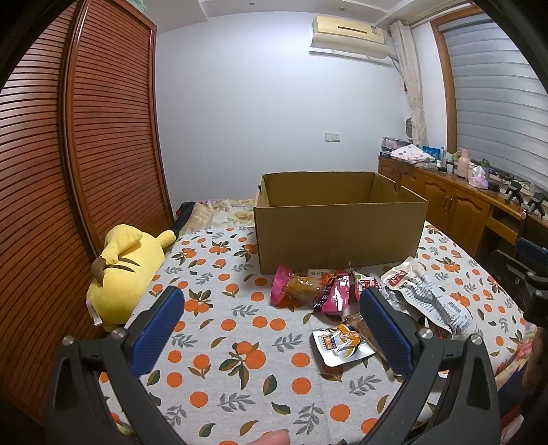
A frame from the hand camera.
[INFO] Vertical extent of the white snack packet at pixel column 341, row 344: 1.9cm.
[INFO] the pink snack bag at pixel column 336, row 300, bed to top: 3.1cm.
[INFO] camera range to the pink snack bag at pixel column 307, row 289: 27.7cm.
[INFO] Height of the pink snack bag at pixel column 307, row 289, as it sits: 3.4cm.
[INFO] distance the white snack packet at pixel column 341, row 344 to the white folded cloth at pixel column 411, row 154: 207.6cm.
